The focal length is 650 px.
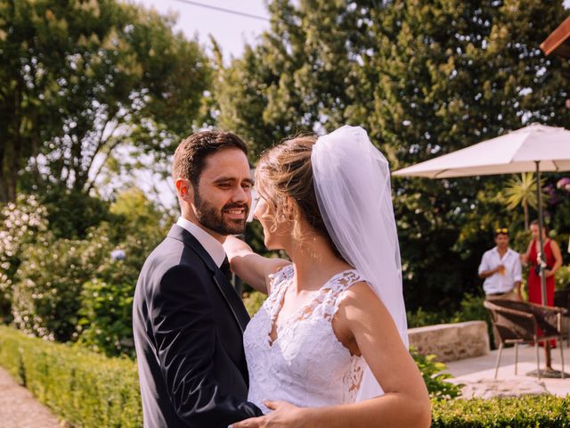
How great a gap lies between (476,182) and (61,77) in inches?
554

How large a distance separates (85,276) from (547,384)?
778 centimetres

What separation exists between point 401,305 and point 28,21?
2114 cm

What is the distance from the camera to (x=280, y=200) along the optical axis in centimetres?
197

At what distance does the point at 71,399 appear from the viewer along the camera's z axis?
23.7ft

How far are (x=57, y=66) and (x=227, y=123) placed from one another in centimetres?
649

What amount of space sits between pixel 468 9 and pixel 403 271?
617 cm

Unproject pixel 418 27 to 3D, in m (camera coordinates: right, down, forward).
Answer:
(3.05, -4.28, 14.88)

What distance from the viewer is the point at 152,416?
202cm

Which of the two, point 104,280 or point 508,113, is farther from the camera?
point 508,113

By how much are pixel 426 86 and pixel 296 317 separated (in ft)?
44.0

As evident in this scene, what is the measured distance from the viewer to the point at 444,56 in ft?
47.4

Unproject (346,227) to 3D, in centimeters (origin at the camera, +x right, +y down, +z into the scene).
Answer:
(19, 4, 195)

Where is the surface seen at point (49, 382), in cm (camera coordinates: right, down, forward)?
(-298, 212, 820)

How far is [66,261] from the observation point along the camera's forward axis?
38.0 feet

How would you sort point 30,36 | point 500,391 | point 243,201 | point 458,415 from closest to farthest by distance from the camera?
1. point 243,201
2. point 458,415
3. point 500,391
4. point 30,36

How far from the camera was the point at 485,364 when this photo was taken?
8672 mm

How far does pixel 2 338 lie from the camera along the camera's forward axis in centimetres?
1162

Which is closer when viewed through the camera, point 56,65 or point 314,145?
point 314,145

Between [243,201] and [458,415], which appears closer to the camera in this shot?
[243,201]

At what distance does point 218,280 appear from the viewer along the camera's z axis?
2.13 meters

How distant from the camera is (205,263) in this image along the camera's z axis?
2.12 meters

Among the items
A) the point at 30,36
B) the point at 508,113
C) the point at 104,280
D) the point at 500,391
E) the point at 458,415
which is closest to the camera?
the point at 458,415
